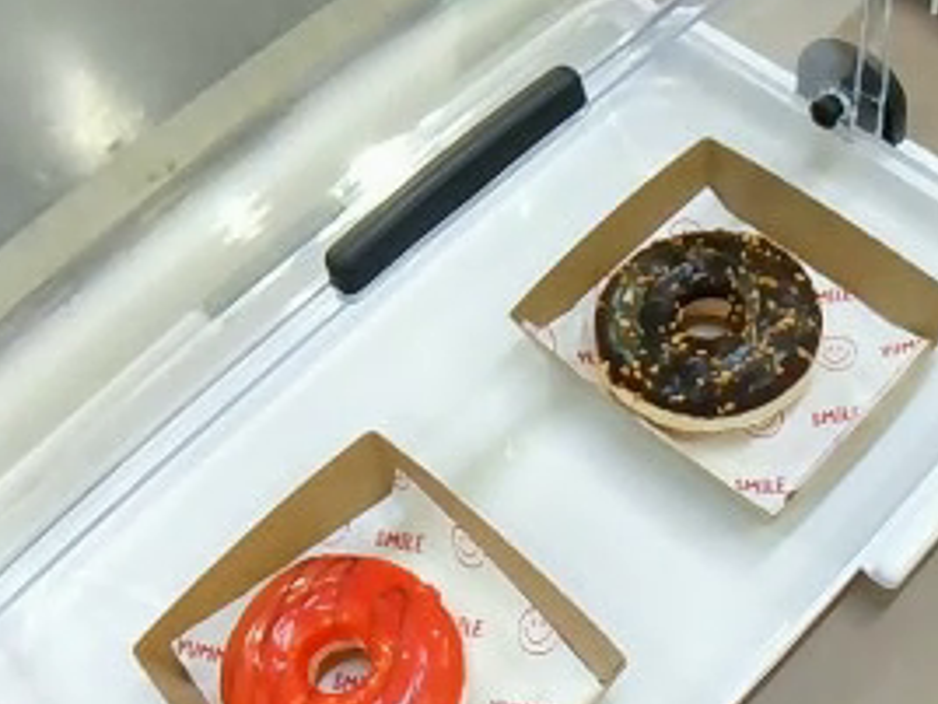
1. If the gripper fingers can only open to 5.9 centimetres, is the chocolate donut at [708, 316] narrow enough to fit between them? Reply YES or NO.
NO
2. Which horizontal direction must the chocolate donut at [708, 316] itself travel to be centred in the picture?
left
